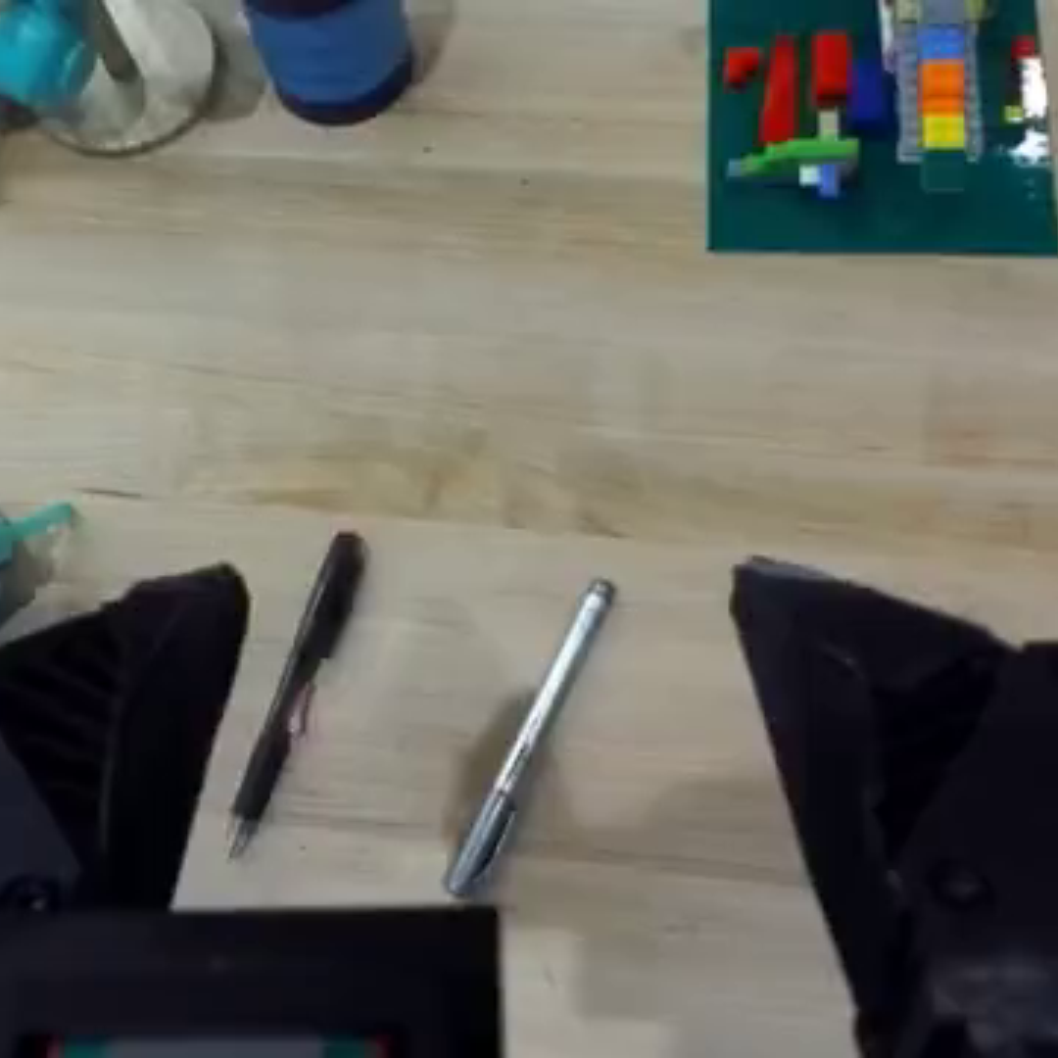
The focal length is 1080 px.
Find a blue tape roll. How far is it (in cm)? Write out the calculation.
Pixel: (330, 42)
Endpoints: (263, 61), (409, 61)
Apparent size = 409 - 263 = 146 px
Actual size: about 7.1 cm
Distance from the camera = focal length * actual size / apparent size = 1080 * 7.1 / 146 = 52.5 cm
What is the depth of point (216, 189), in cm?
54.1
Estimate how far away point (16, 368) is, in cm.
52.0
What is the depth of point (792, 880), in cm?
42.5
